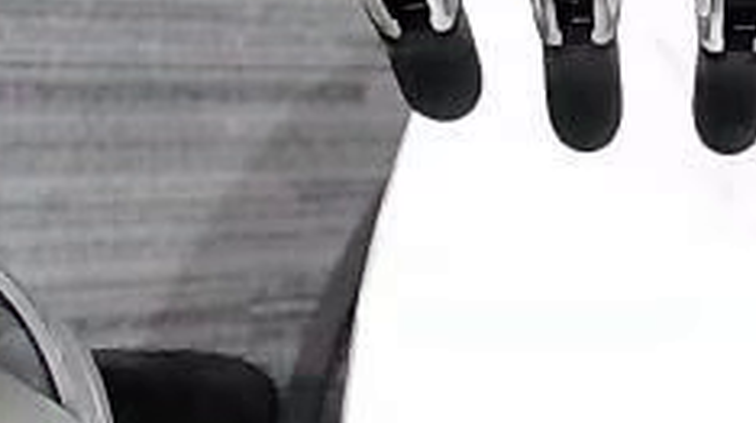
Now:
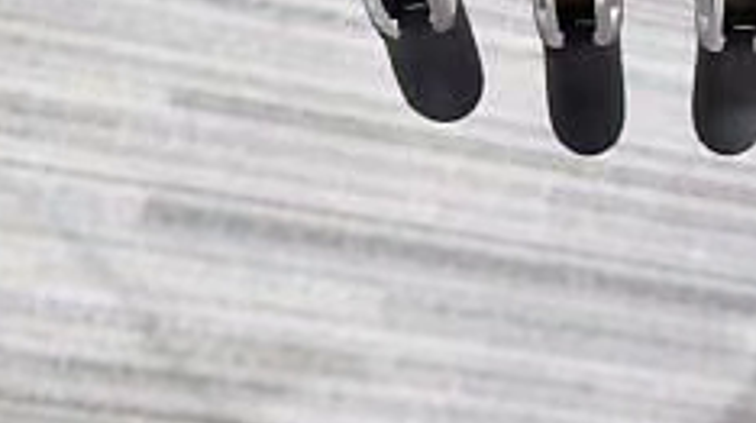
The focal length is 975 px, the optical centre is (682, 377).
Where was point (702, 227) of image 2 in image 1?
[151, 23]
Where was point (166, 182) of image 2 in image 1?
out of view
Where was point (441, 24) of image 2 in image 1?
on the gripper
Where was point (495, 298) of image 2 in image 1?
out of view
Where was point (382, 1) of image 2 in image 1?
on the gripper
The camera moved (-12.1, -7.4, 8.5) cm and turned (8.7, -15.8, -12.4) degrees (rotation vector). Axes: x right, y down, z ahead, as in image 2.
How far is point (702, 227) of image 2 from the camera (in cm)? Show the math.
In image 1: (151, 23)
Lens distortion: small
With the camera's turn undone = (151, 23) rotated by (-8.7, 15.8, 12.4) degrees = (534, 142)
Disparity in x = 534 - 702 = -168 px
Pixels from centre = 534 - 682 = -148 px
Depth = (focal length * move right - pixels from centre * move ahead) / disparity = (975 * (-12.1) - (-148) * 8.5) / (-168) = (-11797.5 - (-1258)) / (-168) = -10539.5 / (-168) = 62.7 cm
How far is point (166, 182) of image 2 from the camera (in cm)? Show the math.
In image 1: out of view, so can't triangulate
Depth by eye: about 58.1 cm
